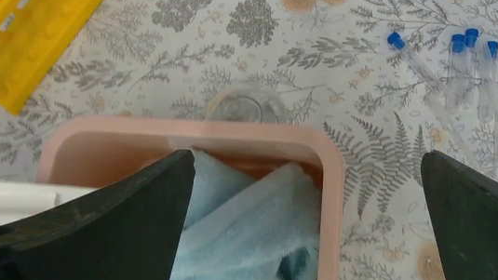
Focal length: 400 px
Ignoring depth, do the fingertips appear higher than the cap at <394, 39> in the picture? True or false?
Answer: False.
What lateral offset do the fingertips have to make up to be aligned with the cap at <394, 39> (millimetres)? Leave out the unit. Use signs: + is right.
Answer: 89
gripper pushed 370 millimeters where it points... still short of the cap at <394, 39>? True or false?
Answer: False.
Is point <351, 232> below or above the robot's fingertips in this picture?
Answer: Below.
